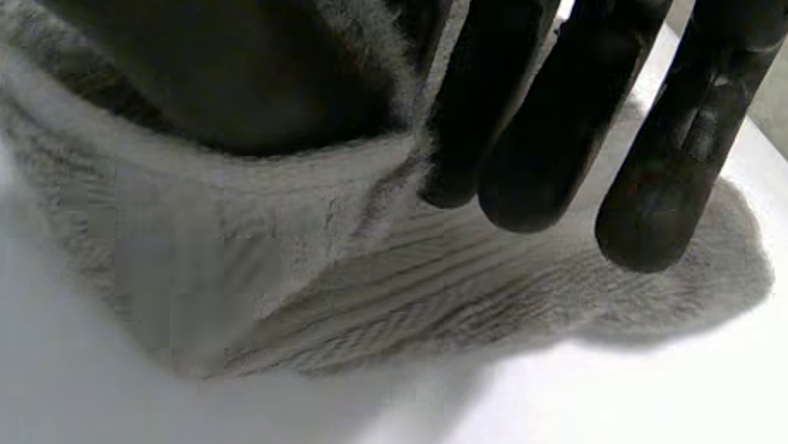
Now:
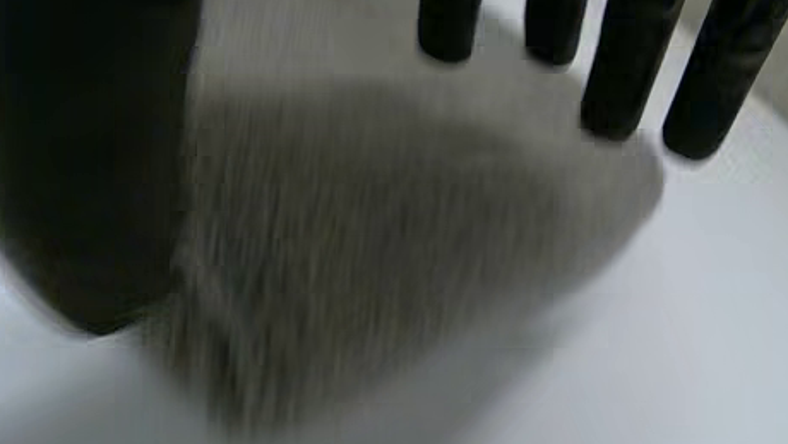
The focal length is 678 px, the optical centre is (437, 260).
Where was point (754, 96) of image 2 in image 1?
[666, 25]
